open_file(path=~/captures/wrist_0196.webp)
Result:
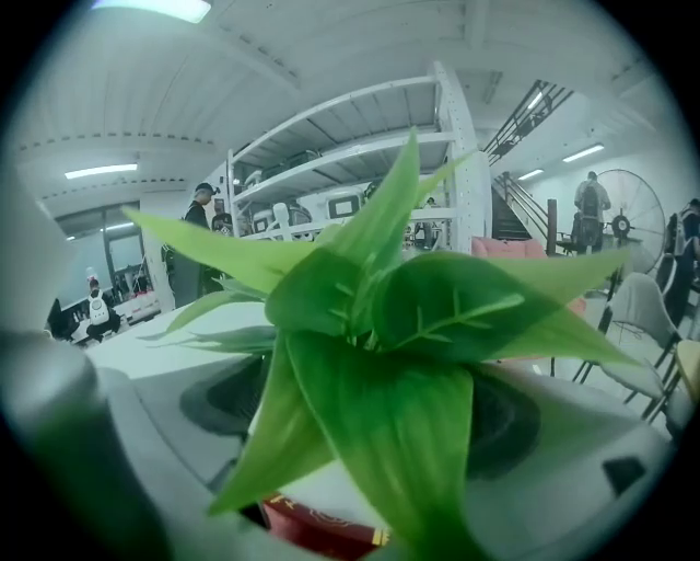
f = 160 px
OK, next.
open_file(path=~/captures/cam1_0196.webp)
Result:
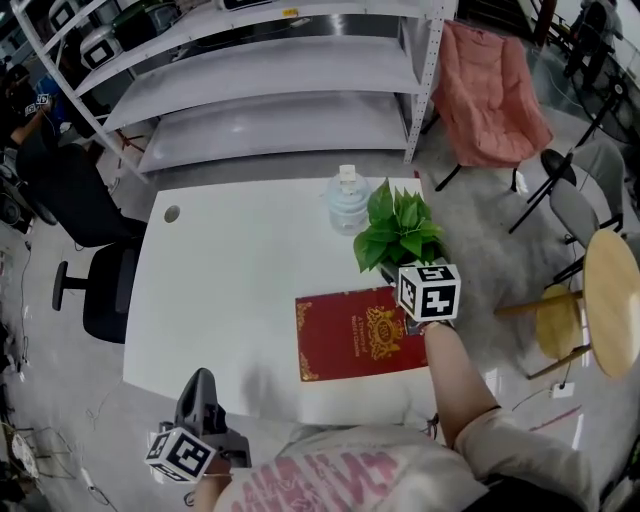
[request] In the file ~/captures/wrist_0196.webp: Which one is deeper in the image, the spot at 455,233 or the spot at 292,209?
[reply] spot at 292,209
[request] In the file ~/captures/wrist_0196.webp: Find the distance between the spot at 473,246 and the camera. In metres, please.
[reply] 0.995
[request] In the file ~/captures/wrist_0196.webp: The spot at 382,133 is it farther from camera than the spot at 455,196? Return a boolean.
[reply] true
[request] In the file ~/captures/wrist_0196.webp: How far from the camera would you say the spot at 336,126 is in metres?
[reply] 1.086
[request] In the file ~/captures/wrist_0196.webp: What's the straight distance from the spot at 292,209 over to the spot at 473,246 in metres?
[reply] 1.455
